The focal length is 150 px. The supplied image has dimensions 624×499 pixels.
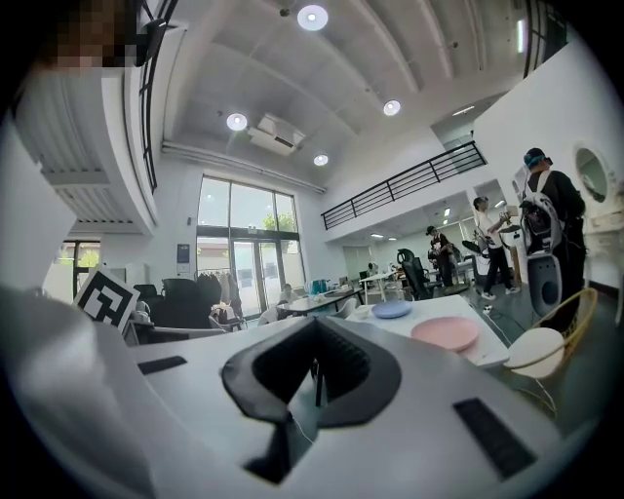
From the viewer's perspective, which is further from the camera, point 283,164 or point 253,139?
point 283,164

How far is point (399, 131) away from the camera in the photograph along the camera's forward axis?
3.98 meters

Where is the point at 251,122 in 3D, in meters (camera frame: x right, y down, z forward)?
(-1.978, -3.691, 3.380)

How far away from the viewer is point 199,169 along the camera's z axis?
3.33 m

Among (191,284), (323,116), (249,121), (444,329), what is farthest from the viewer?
(323,116)

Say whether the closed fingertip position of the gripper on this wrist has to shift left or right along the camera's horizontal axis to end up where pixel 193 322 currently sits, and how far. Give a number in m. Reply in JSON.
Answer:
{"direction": "left", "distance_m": 0.913}

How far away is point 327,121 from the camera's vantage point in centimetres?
420.8

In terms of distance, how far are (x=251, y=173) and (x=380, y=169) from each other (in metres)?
4.53

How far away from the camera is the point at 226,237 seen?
3778 mm

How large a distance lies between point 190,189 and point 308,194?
456.0 cm

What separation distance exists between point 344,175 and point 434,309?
6123 mm

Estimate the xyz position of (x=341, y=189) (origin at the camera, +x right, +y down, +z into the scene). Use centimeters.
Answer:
(101.5, -238.5, 590.3)

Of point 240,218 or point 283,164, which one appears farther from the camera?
point 283,164

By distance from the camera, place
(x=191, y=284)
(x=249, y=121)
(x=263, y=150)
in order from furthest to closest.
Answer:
(x=263, y=150), (x=249, y=121), (x=191, y=284)

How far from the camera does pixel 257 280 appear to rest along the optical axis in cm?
414.8

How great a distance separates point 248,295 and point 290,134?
4824 millimetres

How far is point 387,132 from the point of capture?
167.97 inches

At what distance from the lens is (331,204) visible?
629.2 centimetres

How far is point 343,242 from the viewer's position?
23.761 ft

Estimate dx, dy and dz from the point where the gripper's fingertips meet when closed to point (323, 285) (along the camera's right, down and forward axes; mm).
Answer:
(174, 1094, 4139)

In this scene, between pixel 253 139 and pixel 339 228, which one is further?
pixel 339 228

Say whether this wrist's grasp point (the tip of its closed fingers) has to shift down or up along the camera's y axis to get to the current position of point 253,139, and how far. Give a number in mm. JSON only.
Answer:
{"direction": "up", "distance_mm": 3210}

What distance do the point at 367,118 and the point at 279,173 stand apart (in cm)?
388.7

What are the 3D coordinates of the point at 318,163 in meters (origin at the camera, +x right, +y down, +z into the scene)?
(0.027, -3.005, 4.902)

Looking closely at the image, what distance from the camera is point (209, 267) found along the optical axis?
3.27 m

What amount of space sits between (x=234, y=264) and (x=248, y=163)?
3162 mm

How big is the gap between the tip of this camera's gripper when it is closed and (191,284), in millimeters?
1286
